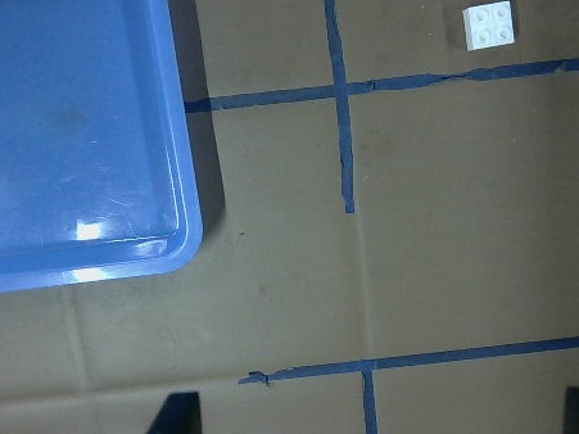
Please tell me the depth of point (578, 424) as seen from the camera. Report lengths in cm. approximately 13.5 cm
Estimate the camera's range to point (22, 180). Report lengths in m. approximately 0.503 m
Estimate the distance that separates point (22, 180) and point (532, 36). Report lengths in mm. approximately 429 mm
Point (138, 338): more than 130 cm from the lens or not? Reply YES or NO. NO
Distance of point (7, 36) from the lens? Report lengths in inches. approximately 18.7 in
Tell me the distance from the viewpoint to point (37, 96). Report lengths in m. approximately 0.486 m
